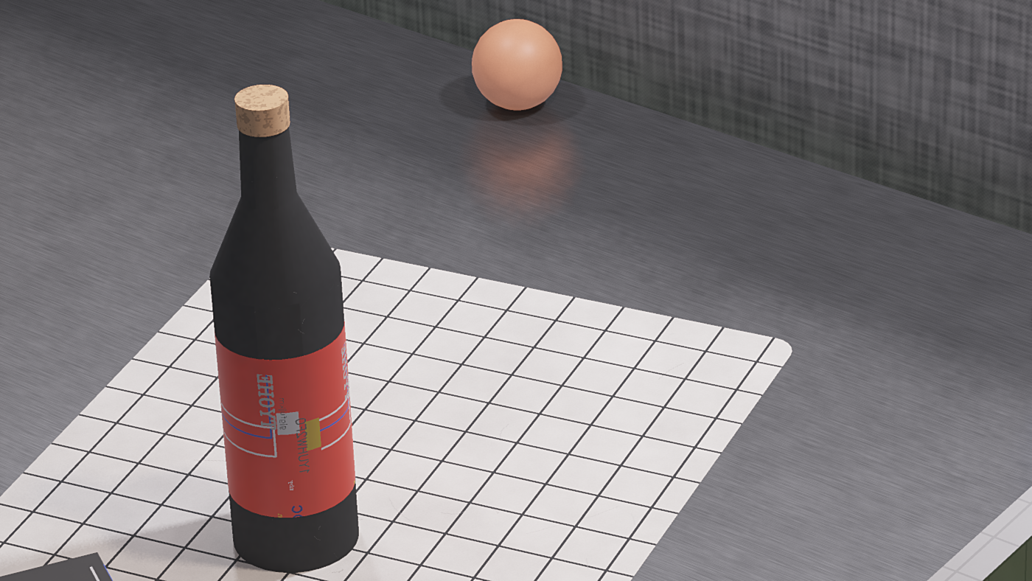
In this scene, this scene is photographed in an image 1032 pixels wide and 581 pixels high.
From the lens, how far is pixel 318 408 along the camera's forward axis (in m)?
2.344

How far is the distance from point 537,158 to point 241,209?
539mm

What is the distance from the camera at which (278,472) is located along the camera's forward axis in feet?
7.739

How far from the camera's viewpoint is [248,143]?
2274 mm

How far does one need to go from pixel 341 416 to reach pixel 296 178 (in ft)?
1.523

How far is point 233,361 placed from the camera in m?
2.330

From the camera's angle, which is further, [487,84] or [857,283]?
[487,84]

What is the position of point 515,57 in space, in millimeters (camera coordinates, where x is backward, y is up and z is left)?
(-2828, 163, 0)

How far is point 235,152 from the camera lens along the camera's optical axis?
2.833 metres

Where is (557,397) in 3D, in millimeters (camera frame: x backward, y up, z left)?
(-2548, -68, -26)

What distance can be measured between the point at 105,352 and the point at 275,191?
366mm

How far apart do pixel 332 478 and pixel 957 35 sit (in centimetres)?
61.1

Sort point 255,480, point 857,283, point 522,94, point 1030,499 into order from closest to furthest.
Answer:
point 1030,499
point 255,480
point 857,283
point 522,94

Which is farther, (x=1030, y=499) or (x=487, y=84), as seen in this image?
(x=487, y=84)

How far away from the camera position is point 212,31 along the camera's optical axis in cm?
299.0

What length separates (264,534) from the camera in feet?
7.829

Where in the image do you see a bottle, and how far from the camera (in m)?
(281,360), 2.318 m

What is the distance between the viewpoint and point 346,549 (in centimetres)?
240.8
